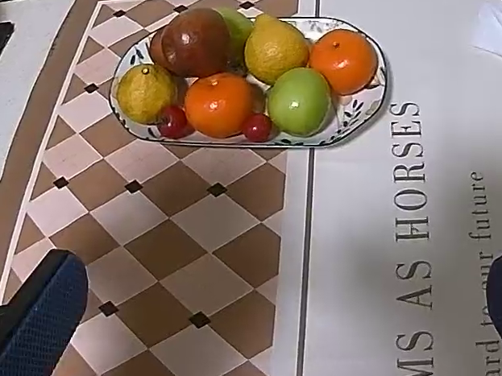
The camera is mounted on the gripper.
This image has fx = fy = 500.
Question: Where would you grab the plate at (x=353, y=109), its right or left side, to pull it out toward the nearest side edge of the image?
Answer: Right.

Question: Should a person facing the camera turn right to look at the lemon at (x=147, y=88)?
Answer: Yes.

